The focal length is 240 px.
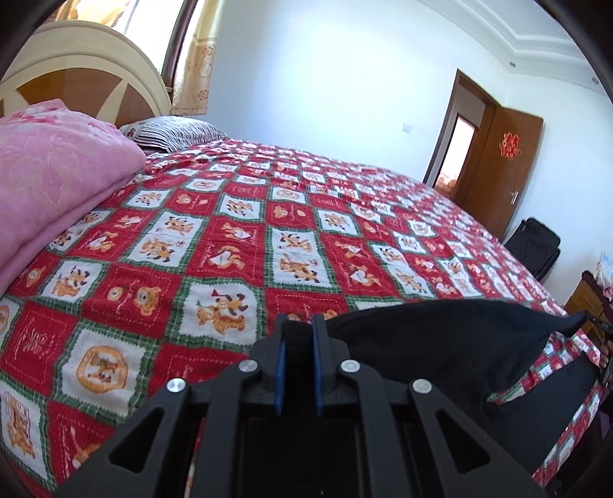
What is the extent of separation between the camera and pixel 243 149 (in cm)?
95.4

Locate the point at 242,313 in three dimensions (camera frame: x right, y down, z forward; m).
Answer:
(-0.055, 0.051, 0.220)

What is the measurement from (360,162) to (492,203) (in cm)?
169.8

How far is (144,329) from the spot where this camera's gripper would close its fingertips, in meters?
0.145

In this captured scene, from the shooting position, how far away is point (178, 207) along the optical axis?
0.372 meters

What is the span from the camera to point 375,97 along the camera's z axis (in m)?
1.785

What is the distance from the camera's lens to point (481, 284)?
1.389 feet

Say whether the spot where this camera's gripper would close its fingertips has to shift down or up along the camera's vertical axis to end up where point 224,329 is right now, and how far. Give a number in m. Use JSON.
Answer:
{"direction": "down", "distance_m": 0.027}

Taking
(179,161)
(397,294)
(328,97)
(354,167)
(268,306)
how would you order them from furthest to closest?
(328,97)
(354,167)
(179,161)
(397,294)
(268,306)

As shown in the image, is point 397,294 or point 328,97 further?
point 328,97

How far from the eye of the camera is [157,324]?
0.586 feet

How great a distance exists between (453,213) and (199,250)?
1115mm

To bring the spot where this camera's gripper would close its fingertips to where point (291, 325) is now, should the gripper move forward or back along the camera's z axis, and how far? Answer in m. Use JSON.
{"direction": "back", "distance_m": 0.028}

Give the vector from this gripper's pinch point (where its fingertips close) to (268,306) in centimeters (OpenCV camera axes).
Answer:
(-3.2, 1.3, 11.1)

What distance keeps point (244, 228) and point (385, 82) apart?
2.338m

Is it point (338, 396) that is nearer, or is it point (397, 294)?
point (338, 396)

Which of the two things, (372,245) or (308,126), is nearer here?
(372,245)

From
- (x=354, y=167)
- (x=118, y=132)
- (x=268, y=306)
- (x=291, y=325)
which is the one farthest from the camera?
(x=354, y=167)

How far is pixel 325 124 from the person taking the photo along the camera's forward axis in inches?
76.39

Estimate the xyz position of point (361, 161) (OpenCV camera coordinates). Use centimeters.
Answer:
(62.3, -101.4, 216.9)

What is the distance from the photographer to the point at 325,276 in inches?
12.18

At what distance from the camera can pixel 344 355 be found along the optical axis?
85mm

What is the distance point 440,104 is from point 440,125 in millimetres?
253

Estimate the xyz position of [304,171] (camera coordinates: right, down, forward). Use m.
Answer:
(0.017, -0.321, 0.794)

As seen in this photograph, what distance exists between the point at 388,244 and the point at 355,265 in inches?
5.58

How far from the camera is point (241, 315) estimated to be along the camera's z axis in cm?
21.8

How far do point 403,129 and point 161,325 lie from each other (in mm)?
2584
